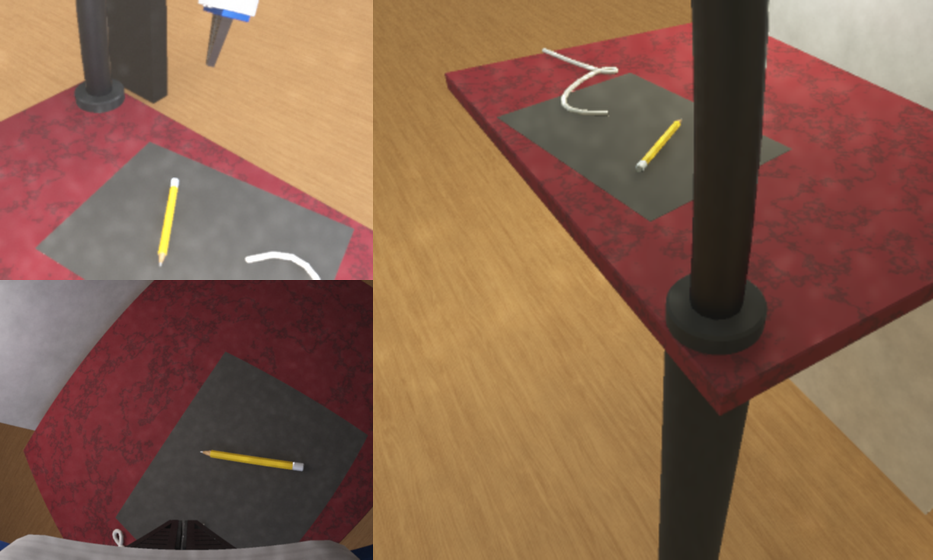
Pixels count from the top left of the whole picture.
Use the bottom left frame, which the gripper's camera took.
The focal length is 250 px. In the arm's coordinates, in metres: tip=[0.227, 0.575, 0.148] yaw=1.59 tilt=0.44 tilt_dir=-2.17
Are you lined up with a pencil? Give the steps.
Pencil: at (254, 460)
Spot straight below the gripper: (252, 491)
Error right in the picture ≈ 0.005 m
Error up in the picture ≈ 0.041 m
Picture right, in the arm's axes = (cos(yaw), sin(yaw)) = (cos(1.59), sin(1.59)) = (-0.019, 1.000)
Picture up, in the arm's axes = (-sin(yaw), cos(yaw)) = (-1.000, -0.019)
Move = error right × picture right + error up × picture up = 0.005 × (-0.019, 1.000) + 0.041 × (-1.000, -0.019) = (-0.041, 0.004) m
Goal = tip + move = (0.227, 0.575) + (-0.041, 0.004) = (0.186, 0.579) m
Distance to move = √((-0.041)² + 0.004²) = 0.041 m
Lined up (within 0.02 m)? 0.041 ≥ 0.02, so no
